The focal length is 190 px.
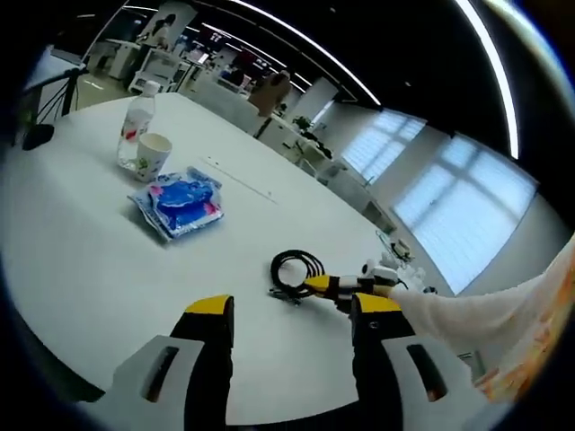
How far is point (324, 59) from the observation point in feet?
12.745

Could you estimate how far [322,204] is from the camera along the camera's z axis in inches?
36.85

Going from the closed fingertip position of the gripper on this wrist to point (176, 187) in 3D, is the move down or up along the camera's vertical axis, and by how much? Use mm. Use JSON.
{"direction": "up", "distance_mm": 103}

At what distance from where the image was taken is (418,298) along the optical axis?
257 millimetres

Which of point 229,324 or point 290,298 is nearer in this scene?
point 229,324

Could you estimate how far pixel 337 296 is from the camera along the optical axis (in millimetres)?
316

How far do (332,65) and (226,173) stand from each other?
17.869 feet

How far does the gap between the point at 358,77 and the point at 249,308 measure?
4.553m

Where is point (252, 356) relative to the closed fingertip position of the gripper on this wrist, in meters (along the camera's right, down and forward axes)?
(-0.053, 0.147, 0.080)

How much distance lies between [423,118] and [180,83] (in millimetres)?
4678

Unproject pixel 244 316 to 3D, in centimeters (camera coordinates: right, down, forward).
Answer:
(-7.3, 15.6, 25.1)

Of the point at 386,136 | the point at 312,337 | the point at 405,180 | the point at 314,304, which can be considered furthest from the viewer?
the point at 386,136

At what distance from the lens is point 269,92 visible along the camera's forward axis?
7.612ft

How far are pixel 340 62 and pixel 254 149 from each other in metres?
3.822

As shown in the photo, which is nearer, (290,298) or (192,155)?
(290,298)

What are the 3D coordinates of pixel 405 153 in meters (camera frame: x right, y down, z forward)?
(1.997, -1.076, 2.806)

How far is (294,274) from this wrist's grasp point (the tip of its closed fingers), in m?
0.293

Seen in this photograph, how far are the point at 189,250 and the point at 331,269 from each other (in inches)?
15.48

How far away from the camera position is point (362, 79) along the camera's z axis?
10.773 ft

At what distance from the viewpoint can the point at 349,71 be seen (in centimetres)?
313.0

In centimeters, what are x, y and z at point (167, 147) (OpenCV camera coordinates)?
(-24.2, -12.8, 29.3)

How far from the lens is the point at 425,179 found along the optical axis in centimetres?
229.8

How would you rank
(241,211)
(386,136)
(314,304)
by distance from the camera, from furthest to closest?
(386,136), (241,211), (314,304)

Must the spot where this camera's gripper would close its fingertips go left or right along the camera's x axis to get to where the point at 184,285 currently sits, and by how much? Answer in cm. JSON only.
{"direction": "left", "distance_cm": 15.0}

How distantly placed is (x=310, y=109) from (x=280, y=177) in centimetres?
555.1

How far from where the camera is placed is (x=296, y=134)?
312.7 centimetres

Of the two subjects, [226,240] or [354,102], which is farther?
[354,102]
